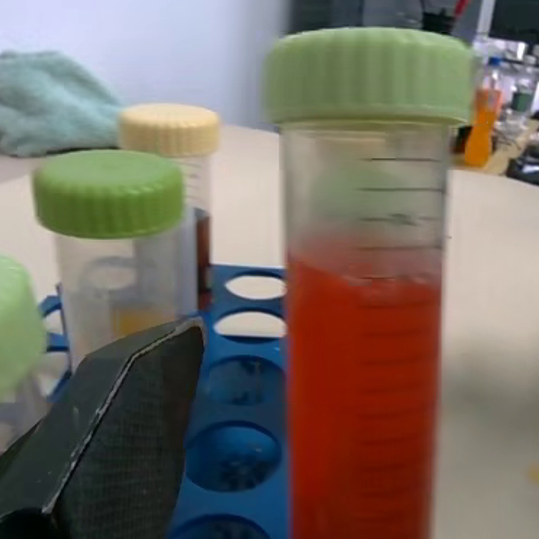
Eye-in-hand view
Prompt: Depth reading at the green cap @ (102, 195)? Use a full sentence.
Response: Measured from the camera, the green cap @ (102, 195) is 13.3 centimeters away.

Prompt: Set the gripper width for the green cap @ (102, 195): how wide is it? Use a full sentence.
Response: The span of the green cap @ (102, 195) from edge to edge is 3.4 centimeters.

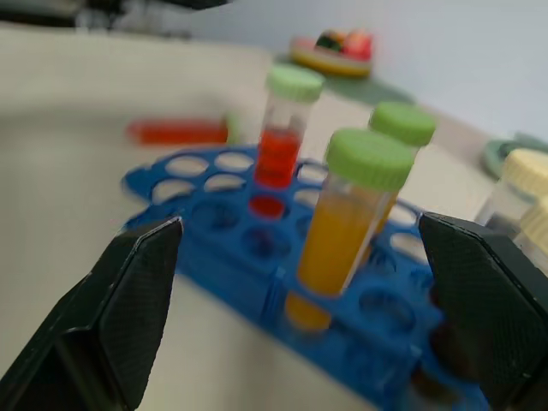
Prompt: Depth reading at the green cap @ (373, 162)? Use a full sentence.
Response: Measured from the camera, the green cap @ (373, 162) is 12.5 centimeters away.

